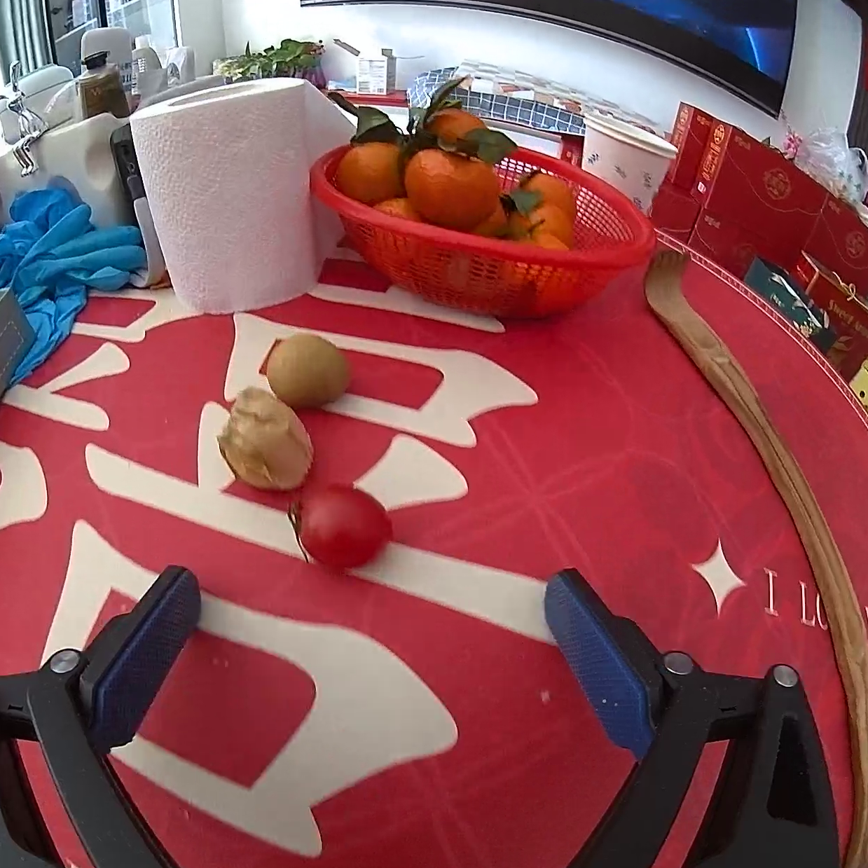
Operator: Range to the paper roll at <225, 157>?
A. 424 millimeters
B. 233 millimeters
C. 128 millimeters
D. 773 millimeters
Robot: C. 128 millimeters
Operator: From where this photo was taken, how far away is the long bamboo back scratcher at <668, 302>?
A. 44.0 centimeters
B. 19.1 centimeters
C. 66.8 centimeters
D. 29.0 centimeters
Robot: B. 19.1 centimeters
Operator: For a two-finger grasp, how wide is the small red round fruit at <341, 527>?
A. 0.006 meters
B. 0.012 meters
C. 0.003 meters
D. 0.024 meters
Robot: D. 0.024 meters
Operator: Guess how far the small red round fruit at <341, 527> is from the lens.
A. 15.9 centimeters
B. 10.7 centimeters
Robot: B. 10.7 centimeters
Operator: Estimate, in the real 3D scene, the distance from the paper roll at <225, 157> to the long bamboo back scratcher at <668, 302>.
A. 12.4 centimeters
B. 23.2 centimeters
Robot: B. 23.2 centimeters
